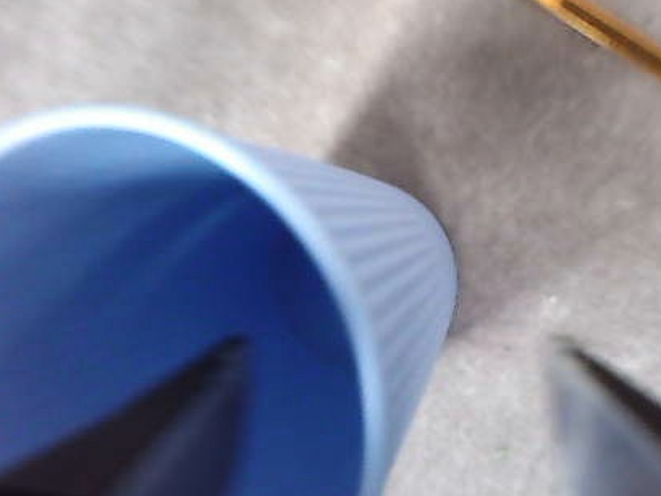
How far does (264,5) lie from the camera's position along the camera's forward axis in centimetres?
20.7

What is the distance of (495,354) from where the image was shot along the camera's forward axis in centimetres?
19.4

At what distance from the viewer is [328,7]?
7.89 inches

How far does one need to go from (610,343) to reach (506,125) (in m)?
0.06

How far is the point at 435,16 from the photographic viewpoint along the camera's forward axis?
18.9cm

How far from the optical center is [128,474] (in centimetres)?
8.6

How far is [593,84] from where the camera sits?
0.18m

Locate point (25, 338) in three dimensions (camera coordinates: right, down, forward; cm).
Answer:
(-5.7, 1.7, 14.6)

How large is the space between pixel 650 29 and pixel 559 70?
2.3 centimetres

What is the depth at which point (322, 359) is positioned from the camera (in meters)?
0.21

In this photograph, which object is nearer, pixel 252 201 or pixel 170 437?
pixel 170 437

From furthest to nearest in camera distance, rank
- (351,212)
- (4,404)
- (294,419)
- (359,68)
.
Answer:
(359,68) → (294,419) → (4,404) → (351,212)

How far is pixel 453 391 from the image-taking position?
0.657ft

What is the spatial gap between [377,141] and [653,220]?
0.248ft

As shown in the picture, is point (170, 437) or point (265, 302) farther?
point (265, 302)

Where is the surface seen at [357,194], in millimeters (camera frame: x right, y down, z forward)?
(5, -10, 130)

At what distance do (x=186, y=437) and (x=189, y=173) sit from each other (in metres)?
0.07

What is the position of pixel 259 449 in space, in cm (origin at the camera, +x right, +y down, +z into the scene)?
(-1.5, 4.3, 15.9)

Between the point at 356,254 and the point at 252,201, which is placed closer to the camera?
the point at 356,254

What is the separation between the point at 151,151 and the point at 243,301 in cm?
8.2

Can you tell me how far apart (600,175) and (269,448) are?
0.10m

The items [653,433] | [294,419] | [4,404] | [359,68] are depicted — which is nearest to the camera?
[653,433]

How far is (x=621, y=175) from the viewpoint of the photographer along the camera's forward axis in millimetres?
176
